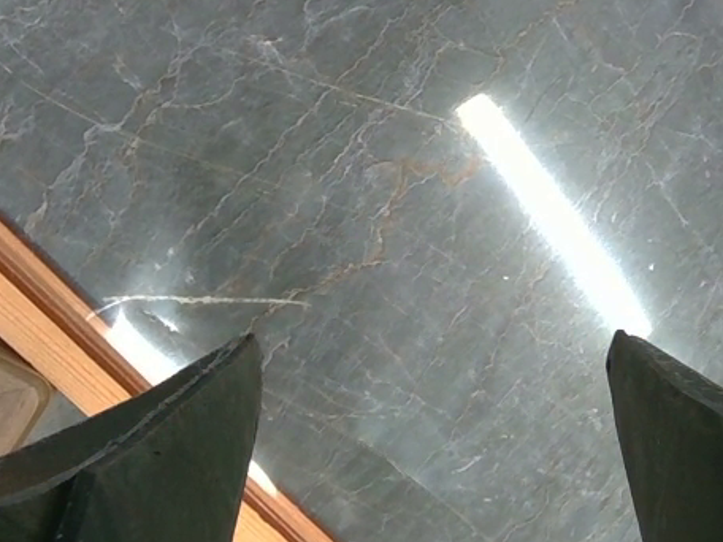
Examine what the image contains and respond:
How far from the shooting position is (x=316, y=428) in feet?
0.864

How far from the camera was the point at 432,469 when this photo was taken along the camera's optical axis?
27.2 cm

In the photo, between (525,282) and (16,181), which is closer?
(16,181)

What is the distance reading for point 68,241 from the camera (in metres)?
0.241

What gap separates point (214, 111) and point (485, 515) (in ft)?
0.619

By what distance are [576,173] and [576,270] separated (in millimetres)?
38

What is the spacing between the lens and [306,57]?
0.240 m

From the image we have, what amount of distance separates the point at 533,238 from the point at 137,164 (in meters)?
0.145

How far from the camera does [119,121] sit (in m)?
0.237

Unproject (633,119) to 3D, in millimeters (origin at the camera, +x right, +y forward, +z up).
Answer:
(107, 258, 59)

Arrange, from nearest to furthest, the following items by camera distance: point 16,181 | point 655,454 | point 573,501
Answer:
point 655,454, point 16,181, point 573,501

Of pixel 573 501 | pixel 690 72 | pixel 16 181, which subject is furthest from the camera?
pixel 573 501

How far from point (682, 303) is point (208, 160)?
0.196 m

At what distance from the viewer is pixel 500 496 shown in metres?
0.278

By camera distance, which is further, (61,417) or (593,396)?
(593,396)

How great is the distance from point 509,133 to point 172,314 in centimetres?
13.8

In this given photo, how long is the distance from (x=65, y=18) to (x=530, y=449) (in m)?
0.229

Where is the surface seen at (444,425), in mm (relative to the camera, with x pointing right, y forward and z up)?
(33, 270, -61)

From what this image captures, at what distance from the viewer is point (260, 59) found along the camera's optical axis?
0.783 feet

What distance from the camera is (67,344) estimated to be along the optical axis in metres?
0.227

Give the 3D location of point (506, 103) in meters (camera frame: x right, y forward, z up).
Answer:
(0.054, 0.251, 0.062)

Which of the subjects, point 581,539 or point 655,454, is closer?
point 655,454

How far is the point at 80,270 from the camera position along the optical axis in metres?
0.243
